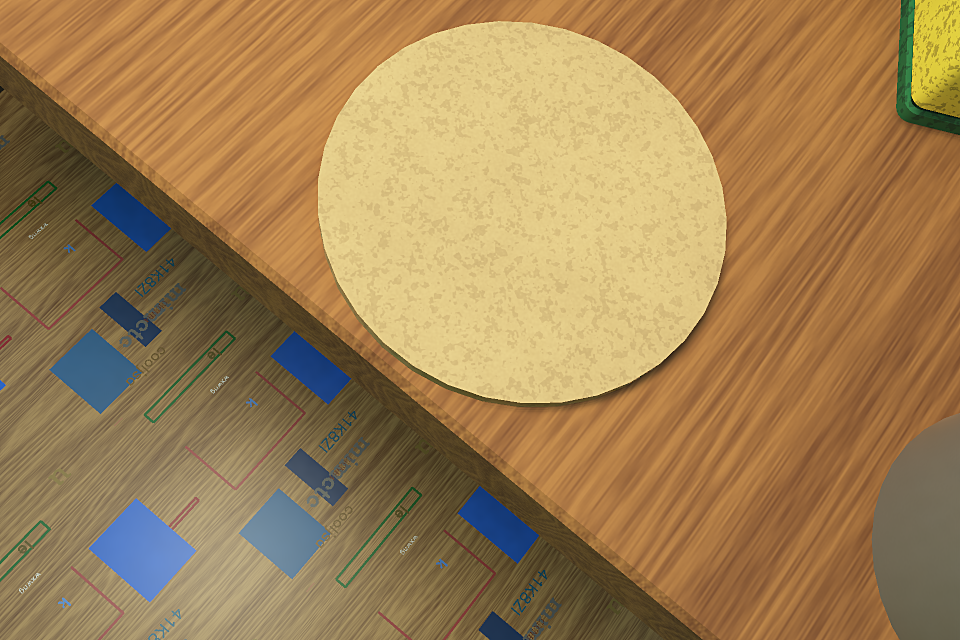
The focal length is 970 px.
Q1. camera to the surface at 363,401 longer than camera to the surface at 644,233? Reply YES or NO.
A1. YES

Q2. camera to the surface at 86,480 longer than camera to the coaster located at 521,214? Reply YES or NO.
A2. YES

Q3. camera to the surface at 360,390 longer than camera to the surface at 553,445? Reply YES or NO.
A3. YES

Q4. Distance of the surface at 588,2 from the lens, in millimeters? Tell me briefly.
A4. Maybe 249 mm.

